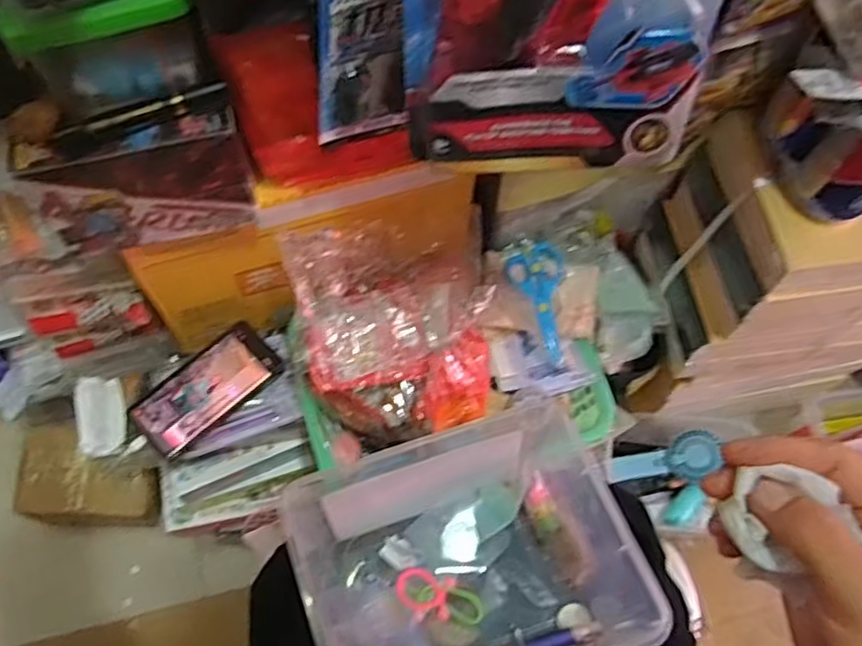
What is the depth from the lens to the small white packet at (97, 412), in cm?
76.7
